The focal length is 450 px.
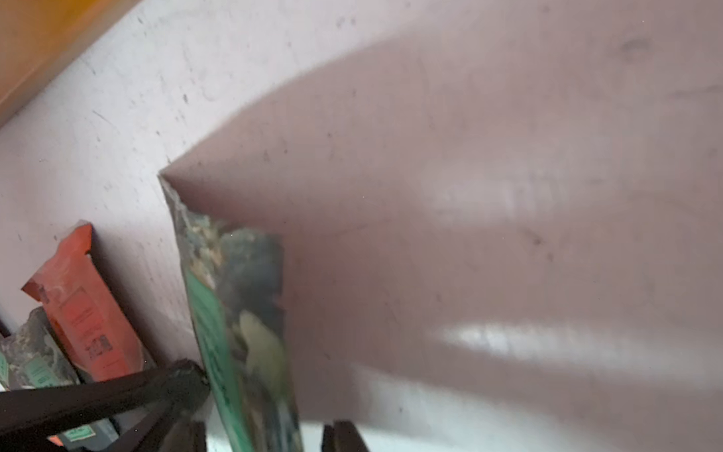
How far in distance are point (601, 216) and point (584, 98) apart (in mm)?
18

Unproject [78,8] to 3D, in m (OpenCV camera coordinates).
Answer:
(-0.072, -0.052, 0.099)

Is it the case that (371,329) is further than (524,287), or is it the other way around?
(371,329)

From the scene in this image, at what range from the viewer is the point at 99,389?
143 millimetres

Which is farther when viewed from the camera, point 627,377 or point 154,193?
point 154,193

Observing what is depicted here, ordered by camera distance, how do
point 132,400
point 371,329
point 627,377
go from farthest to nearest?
1. point 132,400
2. point 371,329
3. point 627,377

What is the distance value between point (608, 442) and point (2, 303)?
0.985 feet

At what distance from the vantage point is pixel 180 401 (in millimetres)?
157

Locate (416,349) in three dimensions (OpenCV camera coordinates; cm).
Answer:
(1.1, 2.6, 10.9)

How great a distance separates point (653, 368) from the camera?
8.8 cm

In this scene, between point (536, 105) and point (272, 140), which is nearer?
point (536, 105)

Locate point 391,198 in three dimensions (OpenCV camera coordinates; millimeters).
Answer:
(5, -6, 95)

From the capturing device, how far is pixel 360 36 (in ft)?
0.271

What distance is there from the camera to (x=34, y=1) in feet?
0.345

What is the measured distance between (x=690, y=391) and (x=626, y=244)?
0.026 m

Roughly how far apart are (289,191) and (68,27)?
0.073 meters

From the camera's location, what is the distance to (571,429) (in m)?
0.100

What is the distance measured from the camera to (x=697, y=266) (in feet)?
0.258

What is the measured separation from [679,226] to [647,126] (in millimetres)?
15

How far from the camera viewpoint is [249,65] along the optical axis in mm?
95

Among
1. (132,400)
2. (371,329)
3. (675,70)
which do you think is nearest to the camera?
(675,70)

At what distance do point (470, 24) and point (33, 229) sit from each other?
0.200m

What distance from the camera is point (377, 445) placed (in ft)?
0.420
